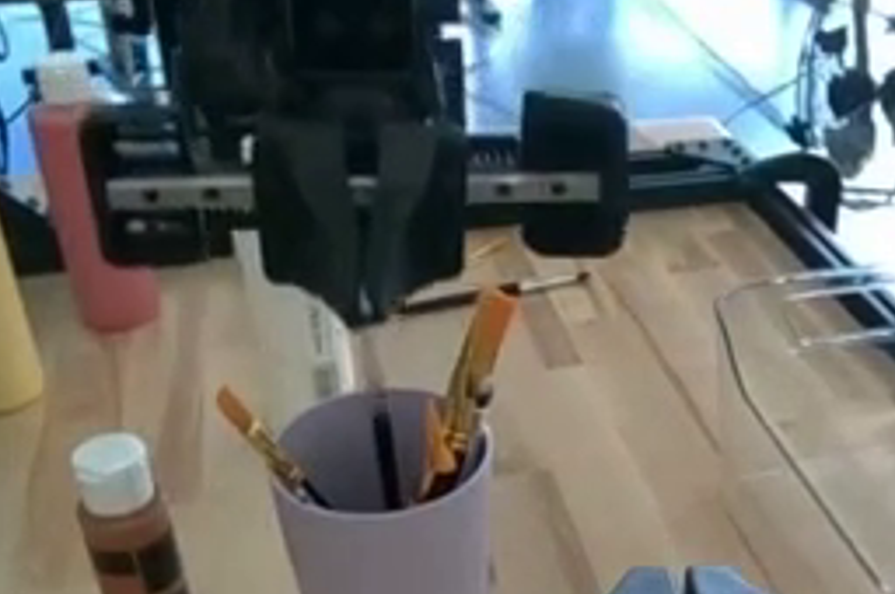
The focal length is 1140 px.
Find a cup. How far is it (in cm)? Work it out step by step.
Pixel: (386, 564)
Edge pixels: (295, 576), (487, 576)
Size in the image = 487 - 295 = 192 px
Real size ≈ 6.8 cm
Distance = focal length · real size / size in the image = 1140 · 6.8 / 192 = 40.4 cm
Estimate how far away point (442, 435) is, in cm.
39.2
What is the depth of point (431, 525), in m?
0.377
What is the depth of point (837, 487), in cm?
58.6
